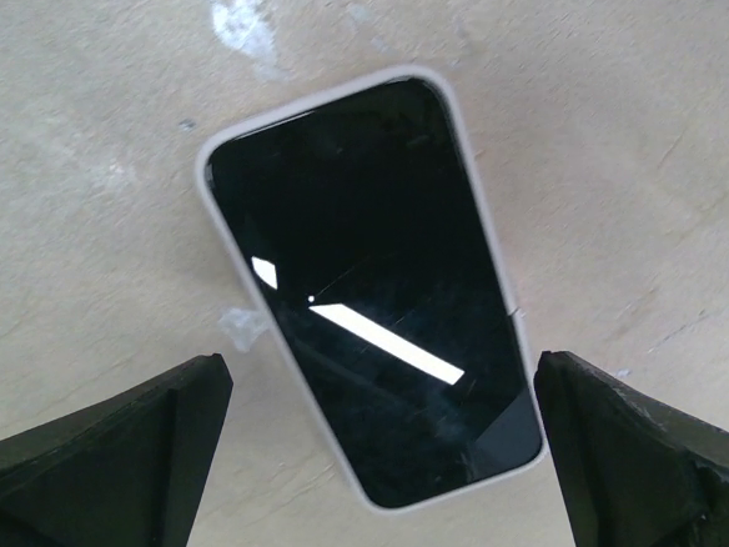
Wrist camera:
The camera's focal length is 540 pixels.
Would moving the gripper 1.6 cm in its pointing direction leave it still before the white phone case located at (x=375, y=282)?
yes
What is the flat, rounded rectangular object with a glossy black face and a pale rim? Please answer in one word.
Smartphone
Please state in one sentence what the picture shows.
The picture shows a dark, glossy smartphone with a pale border lying on a beige, worn surface, with two dark gripper fingers at the lower edges.
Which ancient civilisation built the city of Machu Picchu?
The Inca civilisation
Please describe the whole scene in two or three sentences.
A device with a shiny black face and a light-coloured edge lies at an angle on a beige surface marked with scuffs and pale spots. Bright light is reflected on its face as a white strip and a smaller patch. Two dark gripper fingers extend into view from the lower left and lower right.
